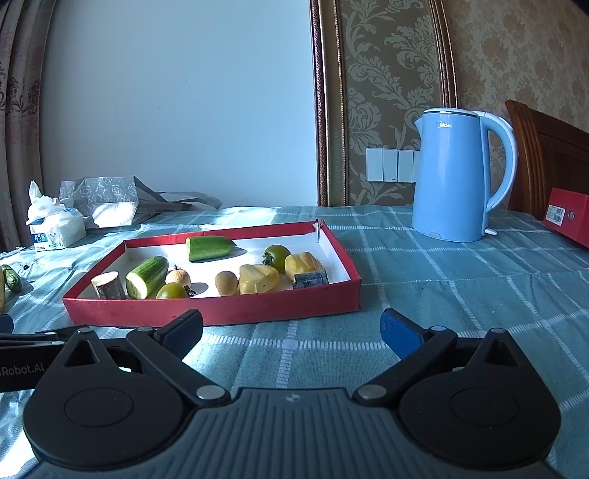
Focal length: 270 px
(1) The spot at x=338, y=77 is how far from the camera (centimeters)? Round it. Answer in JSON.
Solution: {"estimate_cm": 62}
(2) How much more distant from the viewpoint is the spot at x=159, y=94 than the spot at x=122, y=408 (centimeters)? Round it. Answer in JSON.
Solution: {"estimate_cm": 70}
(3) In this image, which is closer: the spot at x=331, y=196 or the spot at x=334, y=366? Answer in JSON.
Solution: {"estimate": "spot at x=334, y=366"}
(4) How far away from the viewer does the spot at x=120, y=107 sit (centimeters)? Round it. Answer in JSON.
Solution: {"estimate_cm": 76}
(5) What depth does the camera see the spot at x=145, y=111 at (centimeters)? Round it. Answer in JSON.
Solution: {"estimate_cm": 76}
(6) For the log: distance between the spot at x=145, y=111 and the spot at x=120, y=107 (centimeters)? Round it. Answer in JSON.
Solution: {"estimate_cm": 13}
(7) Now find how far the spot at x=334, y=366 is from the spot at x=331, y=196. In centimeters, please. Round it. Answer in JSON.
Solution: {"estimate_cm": 58}
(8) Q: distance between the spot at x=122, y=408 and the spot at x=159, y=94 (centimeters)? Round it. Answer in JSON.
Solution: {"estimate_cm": 97}
